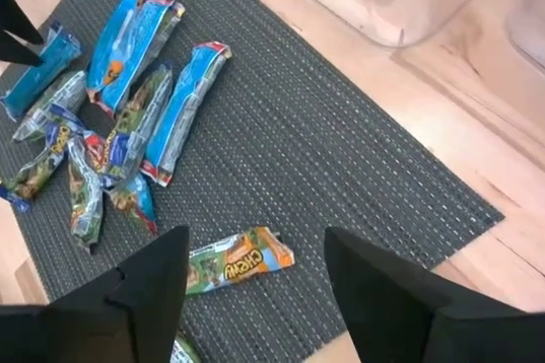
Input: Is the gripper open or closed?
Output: Open
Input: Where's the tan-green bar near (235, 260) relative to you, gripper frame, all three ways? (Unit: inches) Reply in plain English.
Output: The three-part move needed to put the fingertips on the tan-green bar near (235, 260) is 0.2 inches to the left, 3.4 inches down and 4.6 inches forward.
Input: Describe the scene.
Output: Several colorful wrapped bars lie in a pile on a dark woven mat, with another bar lying apart from the pile near the black gripper fingers. The mat rests on a light wooden surface, and clear plastic containers are partly visible at the upper right.
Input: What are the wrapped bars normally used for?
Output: Eating as a snack
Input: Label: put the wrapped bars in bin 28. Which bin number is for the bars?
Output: Bin 28
